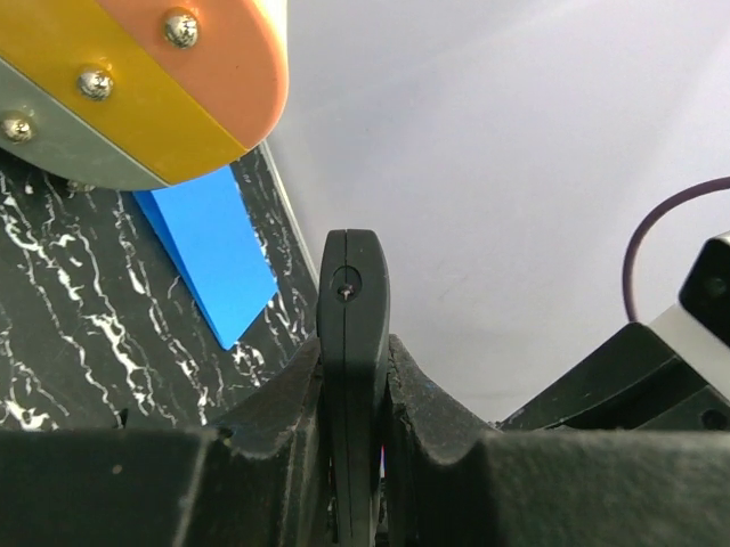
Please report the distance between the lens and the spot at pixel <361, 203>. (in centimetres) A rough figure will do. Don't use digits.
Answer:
eighty-three centimetres
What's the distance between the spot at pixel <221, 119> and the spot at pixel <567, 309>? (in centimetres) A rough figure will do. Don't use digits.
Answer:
sixty-one centimetres
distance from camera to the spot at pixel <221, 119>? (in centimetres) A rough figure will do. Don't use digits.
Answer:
thirty-six centimetres
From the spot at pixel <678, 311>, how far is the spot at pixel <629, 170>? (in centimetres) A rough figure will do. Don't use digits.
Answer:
fifty-five centimetres
